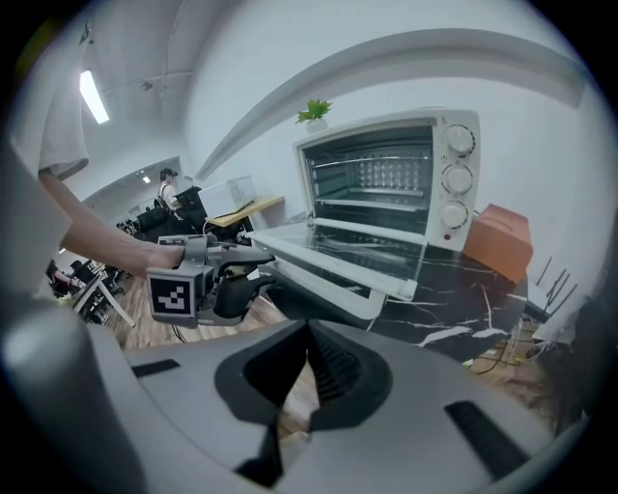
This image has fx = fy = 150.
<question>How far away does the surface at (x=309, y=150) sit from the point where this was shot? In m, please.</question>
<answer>I'd estimate 0.36 m.</answer>
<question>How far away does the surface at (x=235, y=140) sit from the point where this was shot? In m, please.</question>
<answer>I'd estimate 1.34 m.</answer>
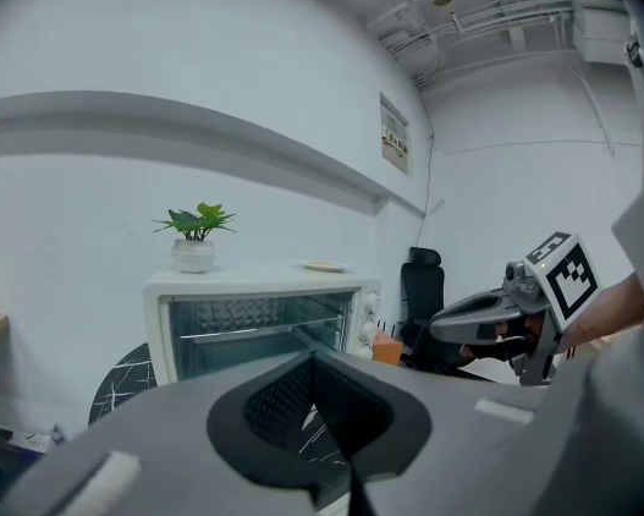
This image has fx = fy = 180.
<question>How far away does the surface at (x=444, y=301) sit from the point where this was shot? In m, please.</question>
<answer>I'd estimate 1.52 m.</answer>
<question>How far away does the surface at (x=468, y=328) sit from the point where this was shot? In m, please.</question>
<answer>I'd estimate 0.16 m.</answer>
